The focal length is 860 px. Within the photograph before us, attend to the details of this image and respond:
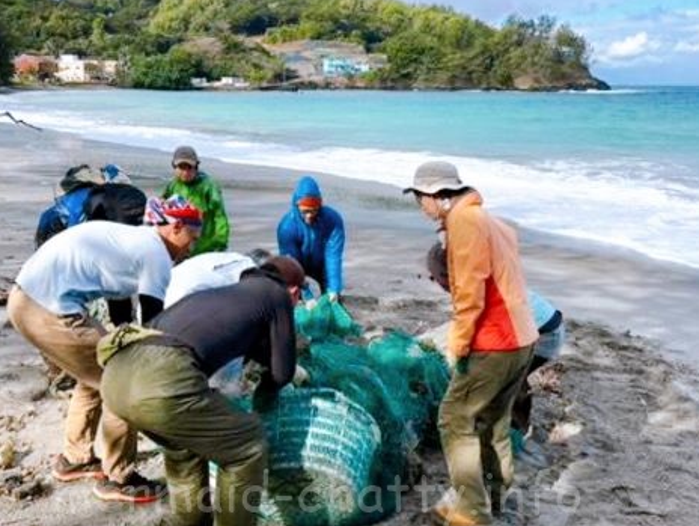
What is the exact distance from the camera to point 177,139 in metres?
29.9

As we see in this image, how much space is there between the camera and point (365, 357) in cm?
478

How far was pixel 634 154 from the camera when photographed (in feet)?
87.1

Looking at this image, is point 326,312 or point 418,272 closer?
point 326,312

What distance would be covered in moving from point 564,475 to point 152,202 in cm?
275

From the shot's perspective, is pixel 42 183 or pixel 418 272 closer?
pixel 418 272

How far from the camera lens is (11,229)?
34.9ft

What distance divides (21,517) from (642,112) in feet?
194

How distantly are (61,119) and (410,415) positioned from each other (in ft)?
122

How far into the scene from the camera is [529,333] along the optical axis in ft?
13.6

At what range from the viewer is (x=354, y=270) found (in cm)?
966

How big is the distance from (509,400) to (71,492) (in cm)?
229

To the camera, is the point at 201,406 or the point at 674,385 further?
the point at 674,385

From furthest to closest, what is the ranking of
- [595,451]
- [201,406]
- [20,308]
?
[595,451], [20,308], [201,406]

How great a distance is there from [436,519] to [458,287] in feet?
3.84

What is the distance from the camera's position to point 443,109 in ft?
210

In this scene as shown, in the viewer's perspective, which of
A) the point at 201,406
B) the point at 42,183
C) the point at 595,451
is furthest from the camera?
the point at 42,183

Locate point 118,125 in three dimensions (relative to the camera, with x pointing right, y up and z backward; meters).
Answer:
(-9.74, 5.77, -35.77)

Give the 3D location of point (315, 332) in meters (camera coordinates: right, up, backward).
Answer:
(-0.21, -0.43, -5.36)

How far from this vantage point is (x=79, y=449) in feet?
14.9

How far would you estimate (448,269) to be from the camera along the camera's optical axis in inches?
166

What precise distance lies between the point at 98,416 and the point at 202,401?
143 centimetres

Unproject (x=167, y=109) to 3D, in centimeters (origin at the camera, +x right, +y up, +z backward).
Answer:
(-1183, 1002, -5553)
